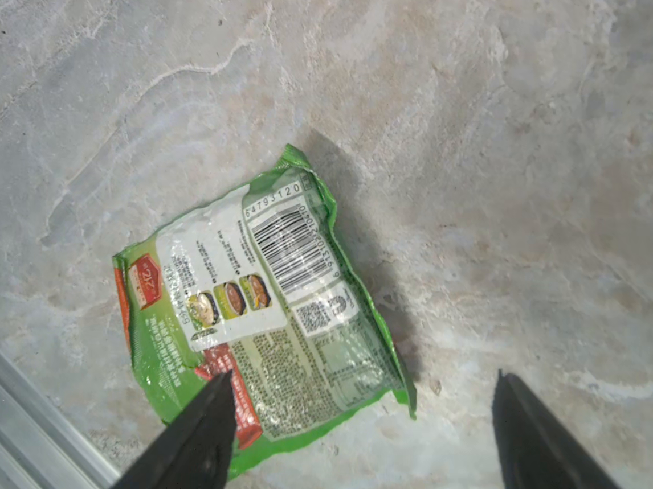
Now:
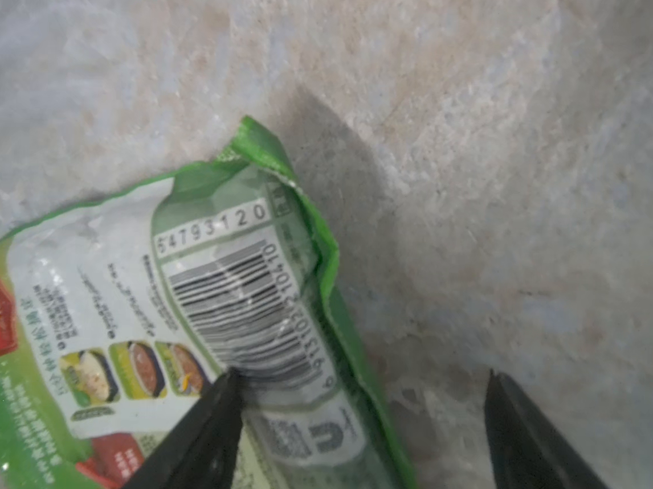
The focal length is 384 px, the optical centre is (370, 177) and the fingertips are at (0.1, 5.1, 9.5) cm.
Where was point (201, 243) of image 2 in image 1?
[268, 206]
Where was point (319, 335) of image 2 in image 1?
[330, 250]
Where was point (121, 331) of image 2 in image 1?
[219, 277]
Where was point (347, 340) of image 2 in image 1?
[346, 258]
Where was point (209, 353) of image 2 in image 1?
[271, 273]
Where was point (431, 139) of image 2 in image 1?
[381, 148]
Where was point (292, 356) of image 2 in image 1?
[316, 260]
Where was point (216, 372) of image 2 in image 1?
[274, 288]
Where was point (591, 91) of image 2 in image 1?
[458, 113]
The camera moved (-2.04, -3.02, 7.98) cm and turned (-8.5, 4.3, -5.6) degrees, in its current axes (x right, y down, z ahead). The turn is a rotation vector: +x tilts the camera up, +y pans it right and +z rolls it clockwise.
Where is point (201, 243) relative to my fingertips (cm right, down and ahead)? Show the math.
In image 1: (268, 206)
Lens distortion: small
Corrected for the turn = (268, 206) rotated by (8.5, -4.3, 5.6) degrees = (237, 137)
Parallax in y = 137 - 243 = -106 px
Pixels from centre = 137 - 177 = -40 px
Depth = (focal length * move down - pixels from centre * move ahead) / parallax = (384 * (-3.02) - (-40) * 7.98) / (-106) = (-1159.68 - (-319.2)) / (-106) = -840.48 / (-106) = 7.9 cm
Right of the camera = (x - centre x) * depth / focal length = (201 - 370) * 7.9 / 384 = -3.5 cm
Down from the camera = (y - centre y) * depth / focal length = (243 - 177) * 7.9 / 384 = 1.4 cm
Offset = (right, down, depth) - fingertips = (-3.5, 1.4, 7.9) - (0.1, 5.1, 9.5) = (-3.6, -3.7, -1.6) cm
Between the fingers? no
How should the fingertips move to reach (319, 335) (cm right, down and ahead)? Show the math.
In image 1: (330, 250)
Lens distortion: small
Corrected for the turn = (330, 250) rotated by (8.5, -4.3, 5.6) degrees = (297, 187)
Parallax in y = 187 - 335 = -148 px
Pixels from centre = 187 - 177 = 10 px
Depth = (focal length * move down - pixels from centre * move ahead) / parallax = (384 * (-3.02) - 10 * 7.98) / (-148) = (-1159.68 - 79.8) / (-148) = -1239.48 / (-148) = 8.4 cm
Right of the camera ~ -1.1 cm
Down from the camera ~ 3.2 cm
Offset = (right, down, depth) - fingertips = (-1.1, 3.2, 8.4) - (0.1, 5.1, 9.5) = (-1.2, -1.9, -1.1) cm
Between the fingers? no
